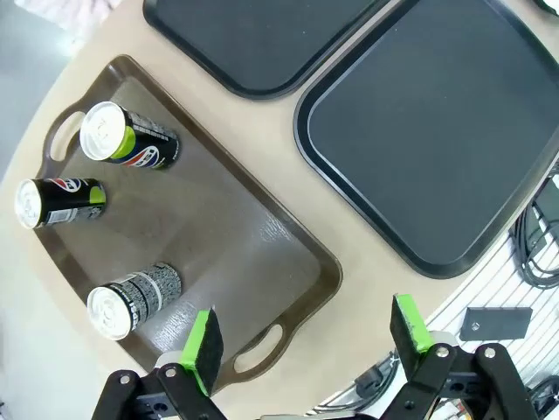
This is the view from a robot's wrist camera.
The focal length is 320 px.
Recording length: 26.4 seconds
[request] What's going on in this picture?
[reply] Two black gripper arms with green tips reach toward a pale table holding a brown tray with three cans and two empty dark trays.
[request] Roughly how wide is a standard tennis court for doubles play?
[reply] A doubles tennis court is about 11 metres (36 feet) wide.
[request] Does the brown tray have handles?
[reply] Yes, it does.
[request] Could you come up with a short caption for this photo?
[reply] A robot's view of a tabletop set with trays and drinks.
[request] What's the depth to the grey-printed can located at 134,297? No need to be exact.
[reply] approximately 26 cm
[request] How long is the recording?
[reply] 26.4 seconds
